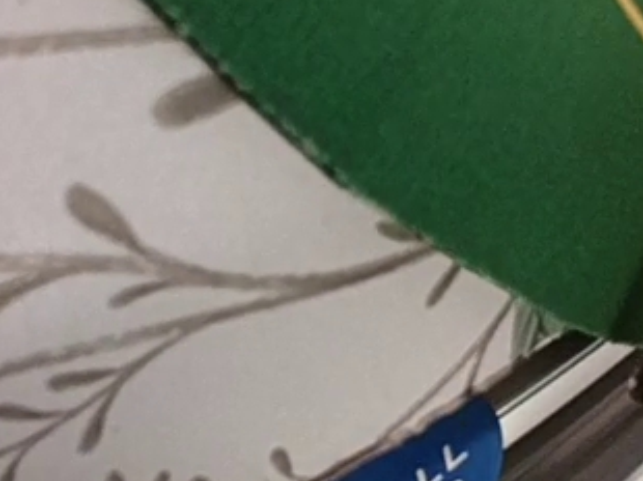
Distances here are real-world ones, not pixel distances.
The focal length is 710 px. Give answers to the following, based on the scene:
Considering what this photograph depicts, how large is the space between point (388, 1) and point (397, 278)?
26mm

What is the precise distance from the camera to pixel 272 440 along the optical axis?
0.063 m

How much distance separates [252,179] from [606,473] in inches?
4.27

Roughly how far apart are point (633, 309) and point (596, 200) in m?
0.024

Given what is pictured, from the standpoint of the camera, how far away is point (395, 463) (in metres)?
0.100

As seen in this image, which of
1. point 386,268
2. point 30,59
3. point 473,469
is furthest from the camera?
point 473,469

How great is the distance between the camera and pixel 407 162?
5.9 centimetres

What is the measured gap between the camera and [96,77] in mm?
44

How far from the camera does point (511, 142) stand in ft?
0.219

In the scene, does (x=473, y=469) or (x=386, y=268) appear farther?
(x=473, y=469)

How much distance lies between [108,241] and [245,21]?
1.8cm

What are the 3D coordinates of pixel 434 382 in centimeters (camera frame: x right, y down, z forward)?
(1.2, 1.5, 7.5)

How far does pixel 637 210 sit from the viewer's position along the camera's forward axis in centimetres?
8.6

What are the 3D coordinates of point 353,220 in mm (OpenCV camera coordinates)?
(3, -2, 62)

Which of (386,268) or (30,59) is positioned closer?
(30,59)

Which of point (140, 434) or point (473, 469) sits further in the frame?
point (473, 469)

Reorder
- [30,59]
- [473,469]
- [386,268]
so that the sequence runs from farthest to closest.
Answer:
[473,469] > [386,268] > [30,59]

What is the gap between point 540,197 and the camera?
7.2 cm

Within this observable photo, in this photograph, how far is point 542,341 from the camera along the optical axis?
8.7 centimetres

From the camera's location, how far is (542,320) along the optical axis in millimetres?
85

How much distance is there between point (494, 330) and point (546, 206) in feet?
0.052

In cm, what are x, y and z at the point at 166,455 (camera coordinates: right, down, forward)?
(-1.3, 1.8, 5.7)
